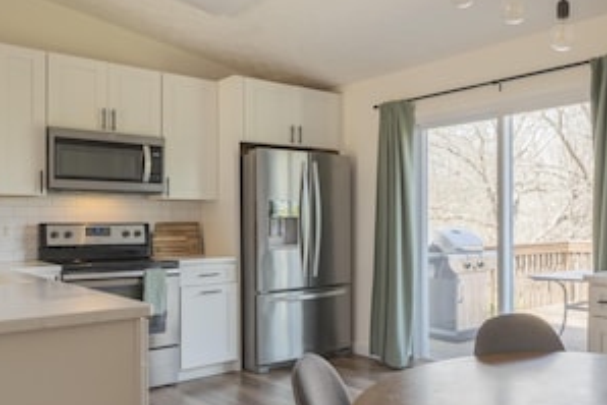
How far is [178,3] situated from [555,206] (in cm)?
290

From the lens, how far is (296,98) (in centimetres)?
516

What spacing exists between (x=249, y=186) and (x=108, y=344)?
2.77 meters

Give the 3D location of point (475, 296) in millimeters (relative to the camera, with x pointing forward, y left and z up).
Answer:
(4470, -1331, -723)

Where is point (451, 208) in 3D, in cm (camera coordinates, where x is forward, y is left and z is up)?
(463, -117, -5)

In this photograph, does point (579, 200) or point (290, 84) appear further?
point (290, 84)

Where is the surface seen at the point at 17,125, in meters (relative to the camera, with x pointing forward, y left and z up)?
(4.43, 1.78, 0.50)

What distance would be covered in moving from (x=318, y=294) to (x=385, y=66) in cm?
191

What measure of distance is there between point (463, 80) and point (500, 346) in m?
2.57

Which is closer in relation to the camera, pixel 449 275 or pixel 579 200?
pixel 579 200

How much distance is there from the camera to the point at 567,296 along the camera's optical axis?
12.5ft

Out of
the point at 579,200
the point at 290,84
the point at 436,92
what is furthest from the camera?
the point at 290,84

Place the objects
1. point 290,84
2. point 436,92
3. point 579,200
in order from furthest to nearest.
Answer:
point 290,84 → point 436,92 → point 579,200

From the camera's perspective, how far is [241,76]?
5.20 meters

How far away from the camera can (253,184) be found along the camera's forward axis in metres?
4.75

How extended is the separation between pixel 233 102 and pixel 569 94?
8.49ft

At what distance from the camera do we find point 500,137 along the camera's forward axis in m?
4.17

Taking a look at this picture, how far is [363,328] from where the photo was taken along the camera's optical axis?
508 centimetres

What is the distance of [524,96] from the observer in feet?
12.6

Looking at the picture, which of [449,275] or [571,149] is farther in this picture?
[449,275]

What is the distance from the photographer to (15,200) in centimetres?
464

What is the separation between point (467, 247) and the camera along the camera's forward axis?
4511 millimetres

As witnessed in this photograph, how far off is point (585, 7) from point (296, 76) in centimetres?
270
